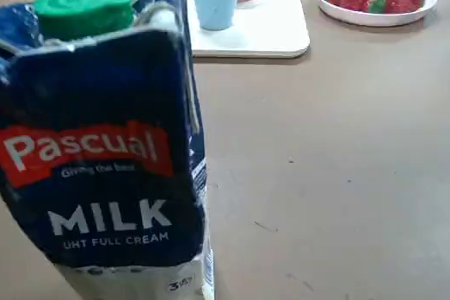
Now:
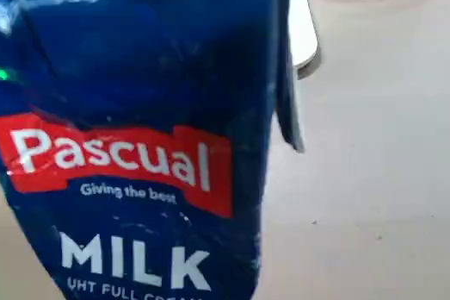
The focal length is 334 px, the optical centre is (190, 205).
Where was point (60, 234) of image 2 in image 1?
moved
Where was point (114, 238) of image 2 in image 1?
moved
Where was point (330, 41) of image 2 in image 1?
[319, 46]
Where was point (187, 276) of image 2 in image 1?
moved
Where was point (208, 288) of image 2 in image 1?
moved
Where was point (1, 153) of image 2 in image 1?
moved
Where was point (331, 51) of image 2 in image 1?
[319, 52]
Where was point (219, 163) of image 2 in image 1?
moved
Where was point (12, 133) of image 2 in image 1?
moved
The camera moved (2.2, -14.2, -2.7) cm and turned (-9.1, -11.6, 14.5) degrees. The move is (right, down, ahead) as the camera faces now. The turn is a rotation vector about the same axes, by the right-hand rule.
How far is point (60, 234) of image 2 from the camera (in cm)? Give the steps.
In image 1: it moved, so can't triangulate
Estimated depth ≈ 7.6 cm
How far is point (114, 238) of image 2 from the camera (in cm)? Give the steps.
In image 1: it moved, so can't triangulate
Estimated depth ≈ 7.5 cm
